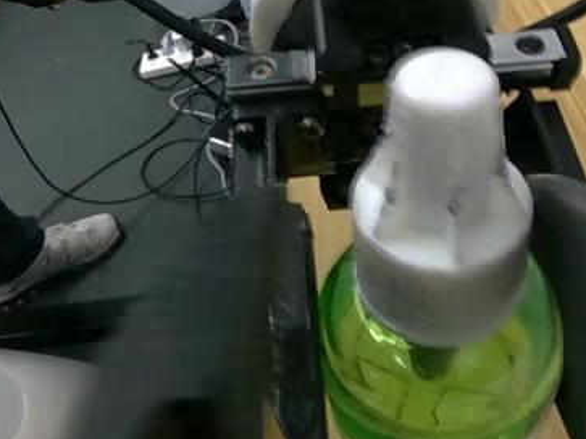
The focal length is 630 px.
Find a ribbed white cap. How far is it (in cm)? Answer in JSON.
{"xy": [441, 204], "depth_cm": 8.1}
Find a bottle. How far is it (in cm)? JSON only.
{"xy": [441, 328], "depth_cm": 8.8}
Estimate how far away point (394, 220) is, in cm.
8.4
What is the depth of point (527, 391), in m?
0.09
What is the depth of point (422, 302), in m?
0.09
